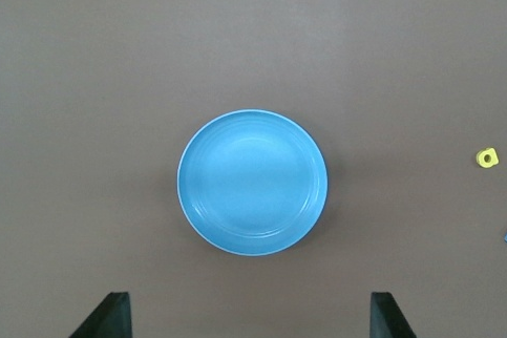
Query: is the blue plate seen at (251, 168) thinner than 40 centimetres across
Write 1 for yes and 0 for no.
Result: 1
